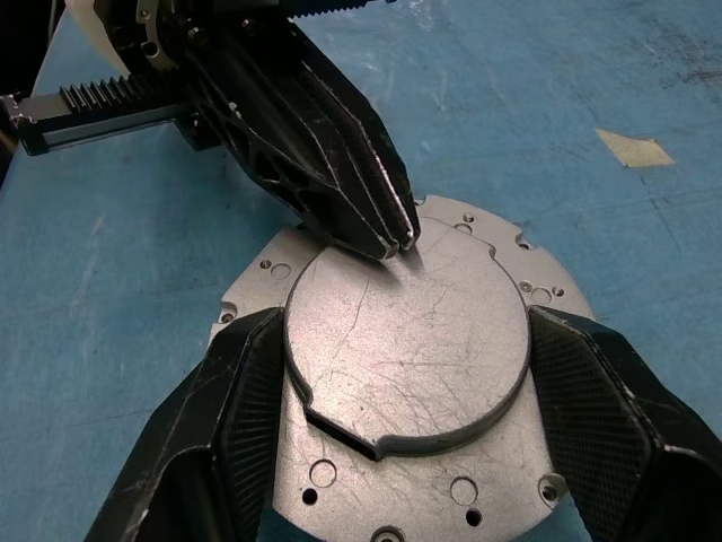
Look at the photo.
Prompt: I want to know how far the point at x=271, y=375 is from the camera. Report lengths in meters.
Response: 0.087

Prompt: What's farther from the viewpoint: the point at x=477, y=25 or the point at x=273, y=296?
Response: point at x=477, y=25

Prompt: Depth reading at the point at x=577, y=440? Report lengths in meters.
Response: 0.078

